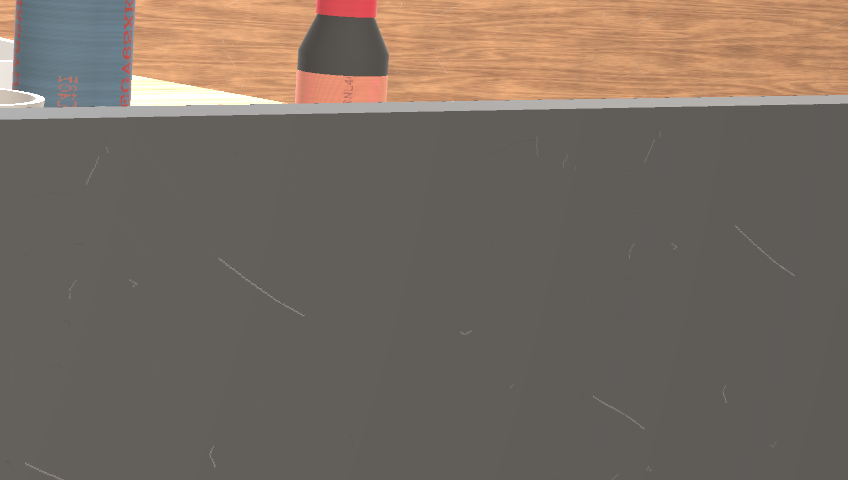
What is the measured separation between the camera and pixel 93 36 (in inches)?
46.41

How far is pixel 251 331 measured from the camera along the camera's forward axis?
62.1cm

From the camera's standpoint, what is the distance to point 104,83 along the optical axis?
3.888ft

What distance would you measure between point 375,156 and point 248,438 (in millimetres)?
74

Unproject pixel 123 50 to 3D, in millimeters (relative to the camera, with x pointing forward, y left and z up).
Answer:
(1192, 134, 84)

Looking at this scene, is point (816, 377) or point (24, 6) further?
point (24, 6)

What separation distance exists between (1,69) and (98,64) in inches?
2.94

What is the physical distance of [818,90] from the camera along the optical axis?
4497mm

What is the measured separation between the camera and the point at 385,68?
1.31 meters

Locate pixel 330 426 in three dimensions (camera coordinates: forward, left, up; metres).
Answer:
(0.641, 0.022, -0.045)

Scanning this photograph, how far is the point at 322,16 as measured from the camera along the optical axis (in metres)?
1.30

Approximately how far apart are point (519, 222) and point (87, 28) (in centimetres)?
54.1

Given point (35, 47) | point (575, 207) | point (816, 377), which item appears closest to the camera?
point (575, 207)

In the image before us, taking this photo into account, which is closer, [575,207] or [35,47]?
[575,207]

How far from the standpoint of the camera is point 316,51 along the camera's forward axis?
1294mm

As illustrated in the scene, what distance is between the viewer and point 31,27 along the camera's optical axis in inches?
46.51

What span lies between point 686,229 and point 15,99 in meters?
0.29

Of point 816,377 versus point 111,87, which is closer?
point 816,377

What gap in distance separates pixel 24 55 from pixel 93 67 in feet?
0.10

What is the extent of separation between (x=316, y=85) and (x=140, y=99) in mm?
450

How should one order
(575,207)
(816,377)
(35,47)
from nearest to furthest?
(575,207) < (816,377) < (35,47)

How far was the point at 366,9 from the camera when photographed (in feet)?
4.26

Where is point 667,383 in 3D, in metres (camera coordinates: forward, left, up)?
(0.717, -0.065, -0.038)
